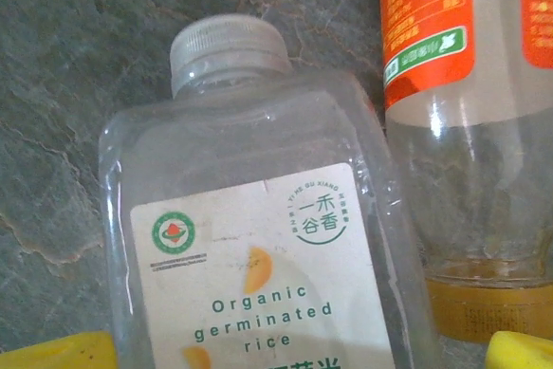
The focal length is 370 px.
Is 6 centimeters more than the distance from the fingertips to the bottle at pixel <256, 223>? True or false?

true

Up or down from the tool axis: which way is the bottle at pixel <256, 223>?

up

